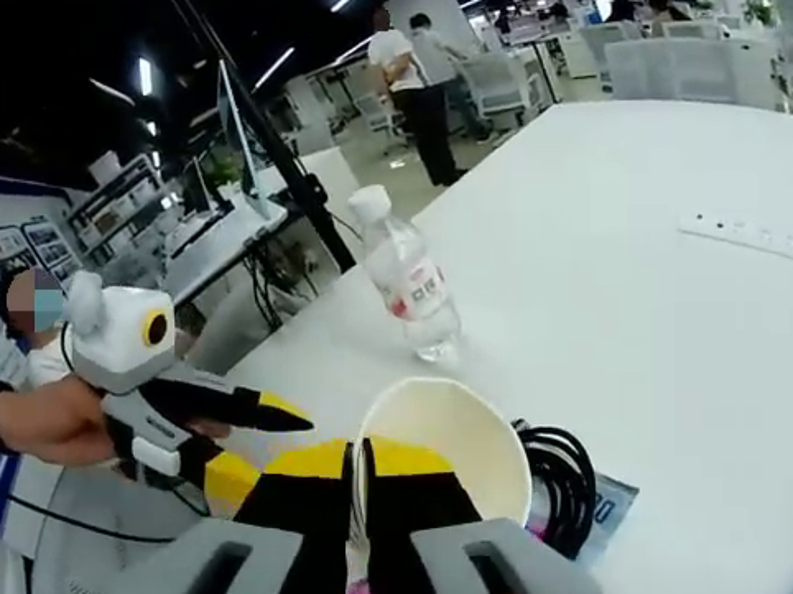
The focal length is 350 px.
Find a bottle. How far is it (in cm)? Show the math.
Pixel: (407, 277)
Edges: (378, 287), (430, 257)
Apparent span = √((430 - 378)² + (287 - 257)²) = 60 px
Actual span ≈ 5.0 cm
Distance from the camera = focal length × actual span / apparent span = 350 × 5.0 / 60 = 29.2 cm
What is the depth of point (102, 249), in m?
3.647
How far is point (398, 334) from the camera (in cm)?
39.0
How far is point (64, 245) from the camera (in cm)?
321.8
